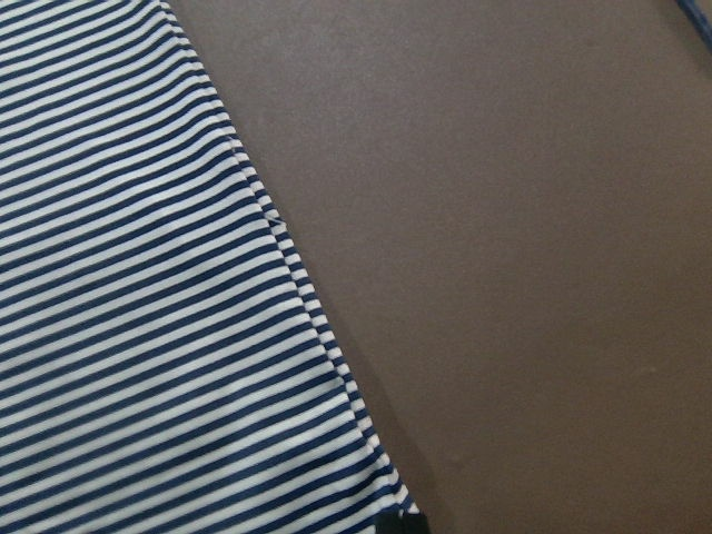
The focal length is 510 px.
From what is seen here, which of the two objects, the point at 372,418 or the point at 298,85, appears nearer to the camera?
the point at 372,418

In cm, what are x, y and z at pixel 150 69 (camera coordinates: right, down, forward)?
(-8.3, -7.9, 20.7)

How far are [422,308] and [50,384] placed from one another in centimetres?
13.6

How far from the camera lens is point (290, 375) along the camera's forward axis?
7.10 inches

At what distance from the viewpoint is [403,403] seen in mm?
181

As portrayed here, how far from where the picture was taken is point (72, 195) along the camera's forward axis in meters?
0.198

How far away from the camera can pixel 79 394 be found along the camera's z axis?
0.596ft

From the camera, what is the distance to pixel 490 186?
19.7cm

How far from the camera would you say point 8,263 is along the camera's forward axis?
0.192 m

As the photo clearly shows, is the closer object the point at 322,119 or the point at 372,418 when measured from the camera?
the point at 372,418

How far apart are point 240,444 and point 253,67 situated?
0.145 metres

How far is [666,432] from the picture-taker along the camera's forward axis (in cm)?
17.7

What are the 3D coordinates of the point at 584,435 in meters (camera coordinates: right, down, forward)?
(0.078, 0.059, 0.178)

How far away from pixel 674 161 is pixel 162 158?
19.7cm

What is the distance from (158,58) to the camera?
0.207 m

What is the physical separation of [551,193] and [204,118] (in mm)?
136

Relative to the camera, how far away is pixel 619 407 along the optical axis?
0.179 meters

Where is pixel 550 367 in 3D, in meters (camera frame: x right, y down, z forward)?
(0.068, 0.036, 0.182)

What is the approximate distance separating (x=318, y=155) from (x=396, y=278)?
0.188 feet

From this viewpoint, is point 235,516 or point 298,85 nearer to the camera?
point 235,516

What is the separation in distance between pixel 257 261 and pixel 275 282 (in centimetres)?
1.0
